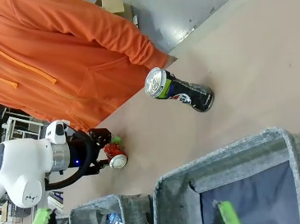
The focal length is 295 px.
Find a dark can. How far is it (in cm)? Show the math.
Position in the image: (178, 90)
Endpoints: (145, 78), (212, 104)
Size in pixels = sqrt((212 - 145)^2 + (104 - 78)^2) = 72 px
True size: about 14.3 cm
Distance from the camera = focal length * true size / size in pixels = 295 * 14.3 / 72 = 58.6 cm
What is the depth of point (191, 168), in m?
0.482
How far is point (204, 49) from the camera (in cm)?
62.2
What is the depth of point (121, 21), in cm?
89.7
